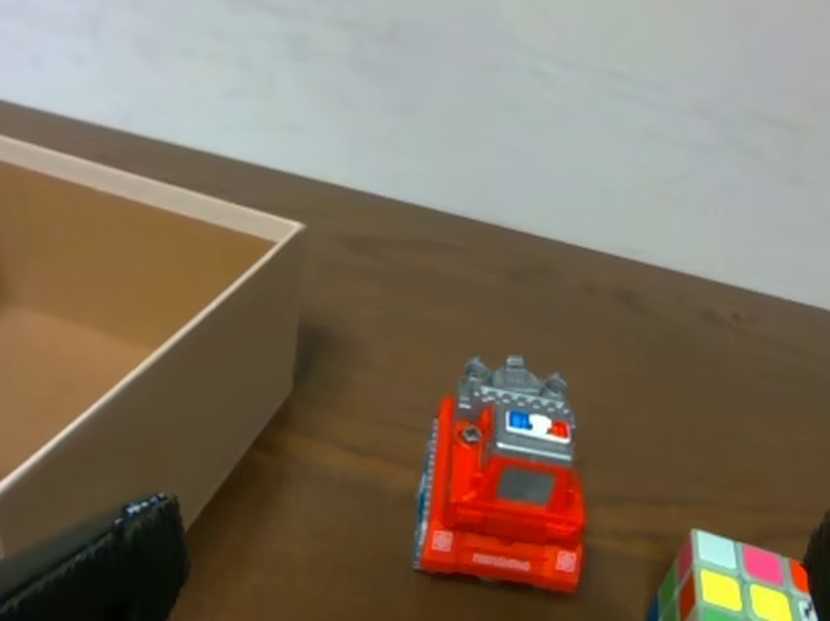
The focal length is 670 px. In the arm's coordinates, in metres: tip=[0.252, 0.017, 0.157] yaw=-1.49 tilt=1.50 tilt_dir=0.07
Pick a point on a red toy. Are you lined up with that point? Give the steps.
Red toy: at (503, 517)
Spot straight below the gripper: below the picture
Offset right in the picture ≈ 0.023 m
Offset up in the picture ≈ 0.128 m
Picture right, in the arm's axes = (cos(yaw), sin(yaw)) = (cos(-1.49), sin(-1.49)) = (0.081, -0.997)
Picture up, in the arm's axes = (-sin(yaw), cos(yaw)) = (0.997, 0.081)
Move = offset right · picture right + offset up · picture up = 0.023 · (0.081, -0.997) + 0.128 · (0.997, 0.081) = (0.129, -0.013) m
Target = tip + move = (0.252, 0.017) + (0.129, -0.013) = (0.381, 0.004) m
Distance to move = √(0.129² + (-0.013)²) = 0.130 m
Lined up (within 0.02 m)? 0.130 ≥ 0.02, so no
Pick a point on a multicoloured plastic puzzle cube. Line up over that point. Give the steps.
Multicoloured plastic puzzle cube: at (730, 617)
Spot straight below the gripper: below the picture
Offset right in the picture ≈ 0.101 m
Offset up in the picture ≈ 0.083 m
Picture right, in the arm's axes = (cos(yaw), sin(yaw)) = (cos(-1.49), sin(-1.49)) = (0.081, -0.997)
Picture up, in the arm's axes = (-sin(yaw), cos(yaw)) = (0.997, 0.081)
Move = offset right · picture right + offset up · picture up = 0.101 · (0.081, -0.997) + 0.083 · (0.997, 0.081) = (0.091, -0.094) m
Target = tip + move = (0.252, 0.017) + (0.091, -0.094) = (0.343, -0.077) m
Distance to move = √(0.091² + (-0.094)²) = 0.131 m
Lined up before moving (within 0.02 m)? 0.131 ≥ 0.02, so no
